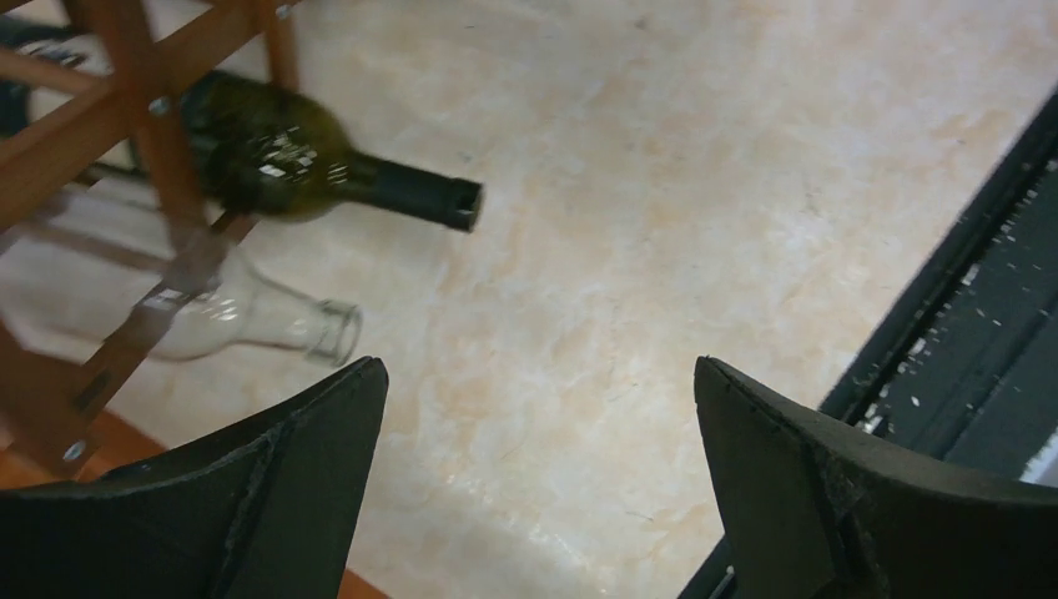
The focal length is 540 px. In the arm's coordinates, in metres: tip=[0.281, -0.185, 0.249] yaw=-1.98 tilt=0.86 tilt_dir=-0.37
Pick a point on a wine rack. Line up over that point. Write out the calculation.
Wine rack: pixel (56, 392)
Spot straight below the gripper: (554, 323)
Error right in the image: about -0.195 m
Error up in the image: about -0.017 m
Image right, in the arm's axes = (cos(yaw), sin(yaw)) = (cos(-1.98), sin(-1.98)) = (-0.398, -0.917)
Image up, in the arm's axes = (-sin(yaw), cos(yaw)) = (0.917, -0.398)
Move = error right * image right + error up * image up = -0.195 * (-0.398, -0.917) + (-0.017) * (0.917, -0.398) = (0.062, 0.186) m
Target = tip + move = (0.281, -0.185) + (0.062, 0.186) = (0.343, 0.001) m
Length of the move = sqrt(0.062^2 + 0.186^2) = 0.196 m
Already lined up (within 0.02 m)? 0.196 >= 0.02, so no
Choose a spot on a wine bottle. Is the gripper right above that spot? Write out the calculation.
Wine bottle: pixel (94, 268)
Spot straight below the gripper: (554, 323)
Error right in the image: about -0.198 m
Error up in the image: about 0.033 m
Image right, in the arm's axes = (cos(yaw), sin(yaw)) = (cos(-1.98), sin(-1.98)) = (-0.398, -0.917)
Image up, in the arm's axes = (-sin(yaw), cos(yaw)) = (0.917, -0.398)
Move = error right * image right + error up * image up = -0.198 * (-0.398, -0.917) + 0.033 * (0.917, -0.398) = (0.109, 0.168) m
Target = tip + move = (0.281, -0.185) + (0.109, 0.168) = (0.390, -0.017) m
Length of the move = sqrt(0.109^2 + 0.168^2) = 0.200 m
Lined up (within 0.02 m)? 0.200 >= 0.02, so no
